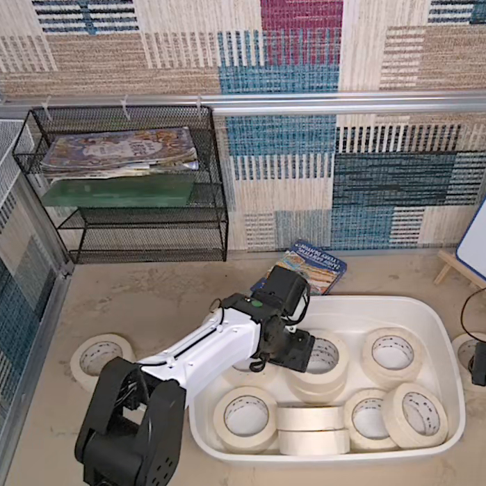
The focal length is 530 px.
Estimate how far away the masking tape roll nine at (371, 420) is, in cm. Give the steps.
Edge pixels: (371, 389), (371, 450)
True size ≈ 11.3 cm
Size in pixels = 450 - 389 = 61 px
Distance = focal length · true size / size in pixels = 530 · 11.3 / 61 = 98.2 cm
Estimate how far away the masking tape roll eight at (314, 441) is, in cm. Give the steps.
Edge pixels: (278, 441), (350, 441)
True size ≈ 11.7 cm
Size in pixels = 350 - 278 = 72 px
Distance = focal length · true size / size in pixels = 530 · 11.7 / 72 = 86.1 cm
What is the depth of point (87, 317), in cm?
114.2
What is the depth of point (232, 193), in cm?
114.9
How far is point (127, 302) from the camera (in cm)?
116.5
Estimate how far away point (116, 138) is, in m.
0.927
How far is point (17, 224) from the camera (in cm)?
109.4
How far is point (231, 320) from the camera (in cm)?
67.8
